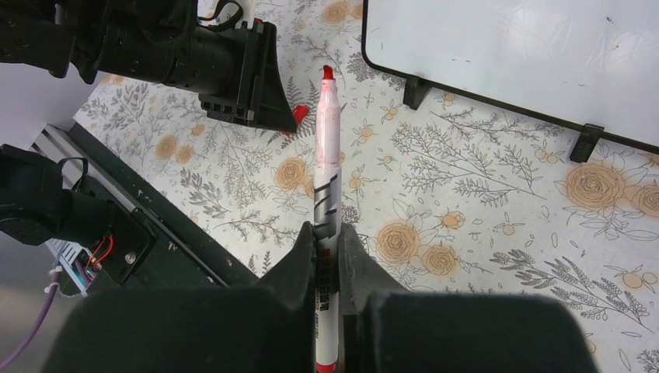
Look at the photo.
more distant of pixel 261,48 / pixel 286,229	pixel 286,229
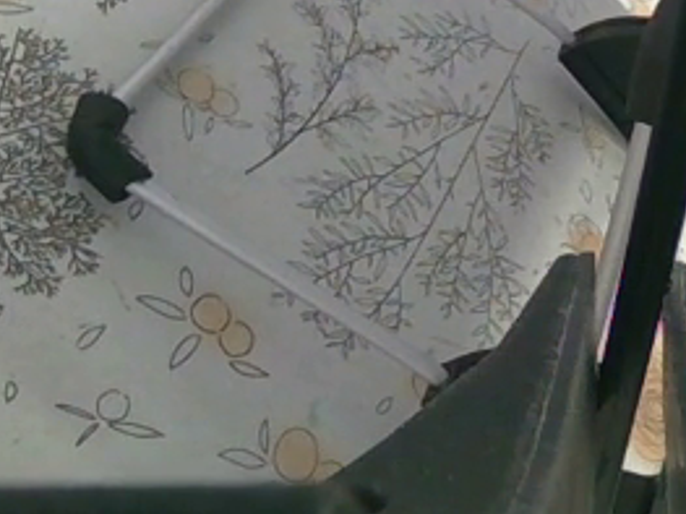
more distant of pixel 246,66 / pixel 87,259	pixel 246,66
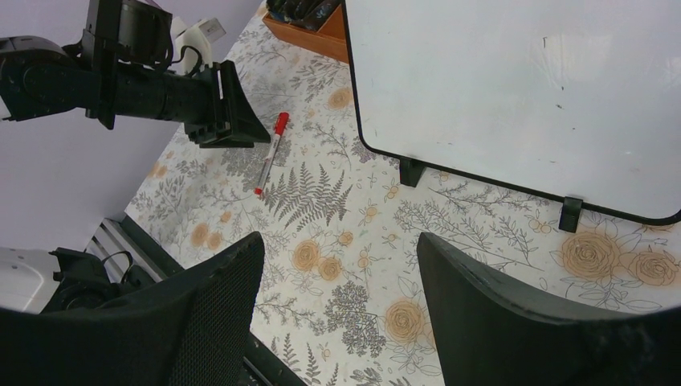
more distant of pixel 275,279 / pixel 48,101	pixel 275,279
